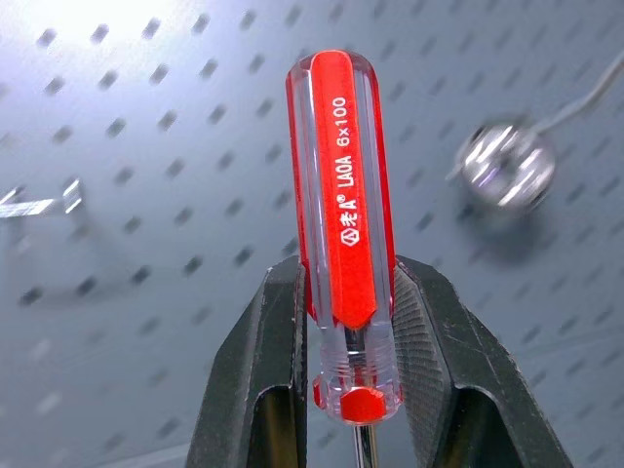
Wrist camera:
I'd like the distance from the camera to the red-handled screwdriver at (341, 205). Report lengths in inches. 3.5 inches or so.
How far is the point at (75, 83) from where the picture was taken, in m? Around 0.191 meters.
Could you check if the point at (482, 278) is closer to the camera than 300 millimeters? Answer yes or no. Yes
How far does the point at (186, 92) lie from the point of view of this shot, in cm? Roughly 19.6 centimeters from the viewpoint.
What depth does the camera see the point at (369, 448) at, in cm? Close to 9.9 centimeters.
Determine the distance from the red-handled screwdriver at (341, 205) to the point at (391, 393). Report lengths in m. The distance is about 0.046 meters.
